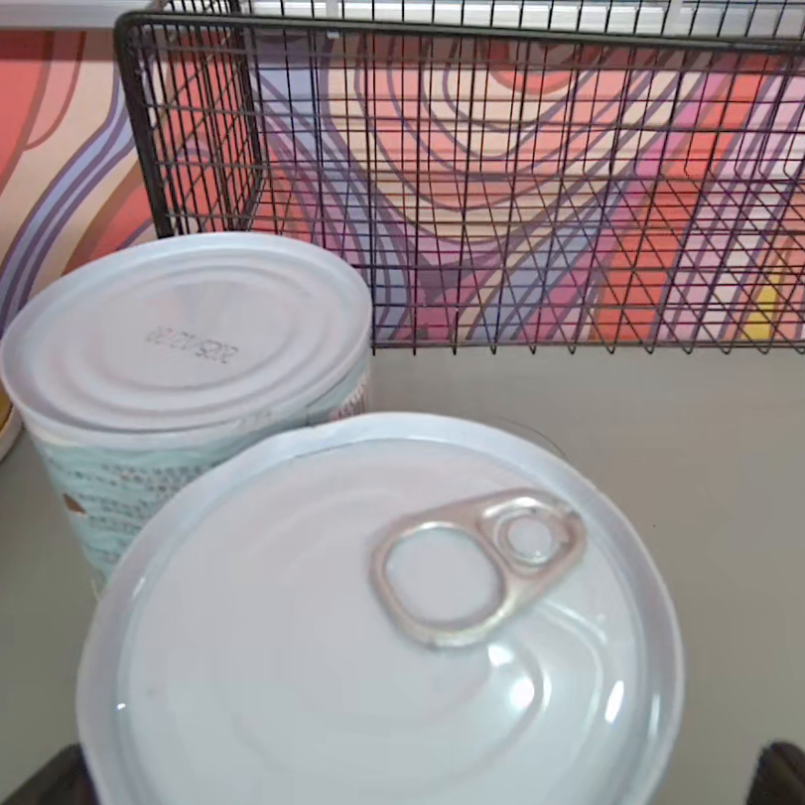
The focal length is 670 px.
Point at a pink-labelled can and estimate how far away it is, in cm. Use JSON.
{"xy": [385, 668], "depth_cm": 8.3}
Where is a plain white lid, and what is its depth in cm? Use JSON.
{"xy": [200, 333], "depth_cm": 13.8}
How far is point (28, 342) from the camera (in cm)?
13.5
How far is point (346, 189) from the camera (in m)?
0.375
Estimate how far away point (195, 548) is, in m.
0.094
